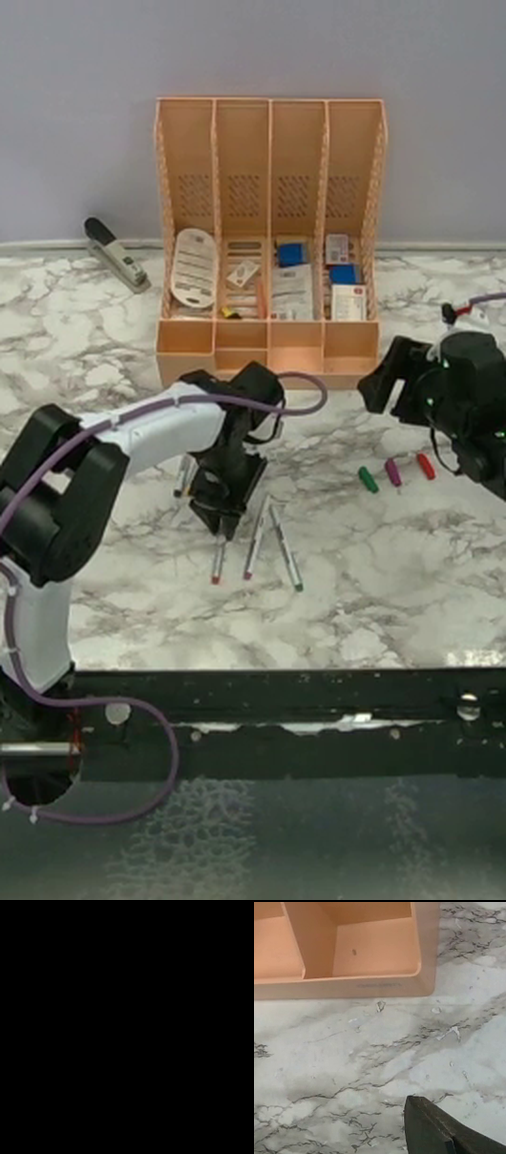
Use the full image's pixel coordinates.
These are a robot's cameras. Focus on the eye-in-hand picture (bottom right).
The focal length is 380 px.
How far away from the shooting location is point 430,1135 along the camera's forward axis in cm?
10.8

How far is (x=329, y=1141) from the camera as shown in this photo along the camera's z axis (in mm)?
274

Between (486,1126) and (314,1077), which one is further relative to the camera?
(314,1077)

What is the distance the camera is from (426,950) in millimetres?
247

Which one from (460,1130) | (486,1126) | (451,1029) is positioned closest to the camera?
(460,1130)

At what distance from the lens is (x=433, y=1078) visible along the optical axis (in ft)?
0.855

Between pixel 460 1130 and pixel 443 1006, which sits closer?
pixel 460 1130

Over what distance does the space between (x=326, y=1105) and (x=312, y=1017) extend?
0.072 meters

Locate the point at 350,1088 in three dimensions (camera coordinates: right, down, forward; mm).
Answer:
(-23, 45, 278)

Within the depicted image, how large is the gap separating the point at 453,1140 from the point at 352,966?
0.219 metres

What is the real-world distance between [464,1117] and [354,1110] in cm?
7.8

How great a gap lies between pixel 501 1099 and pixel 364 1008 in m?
0.116

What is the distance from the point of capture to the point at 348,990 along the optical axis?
0.274 m

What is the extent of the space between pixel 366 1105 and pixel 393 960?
10.9 centimetres

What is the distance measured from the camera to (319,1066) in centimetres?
29.1

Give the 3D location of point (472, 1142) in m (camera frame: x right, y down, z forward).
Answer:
(0.023, 0.029, 0.095)

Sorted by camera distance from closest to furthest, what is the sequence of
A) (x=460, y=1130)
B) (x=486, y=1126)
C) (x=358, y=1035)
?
(x=460, y=1130) < (x=486, y=1126) < (x=358, y=1035)

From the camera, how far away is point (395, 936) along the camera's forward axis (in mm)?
291

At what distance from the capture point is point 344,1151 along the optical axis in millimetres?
269

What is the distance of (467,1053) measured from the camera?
25.7 cm

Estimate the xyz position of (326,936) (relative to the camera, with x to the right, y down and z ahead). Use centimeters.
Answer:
(-4.1, -7.0, 29.2)

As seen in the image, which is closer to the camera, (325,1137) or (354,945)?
(325,1137)
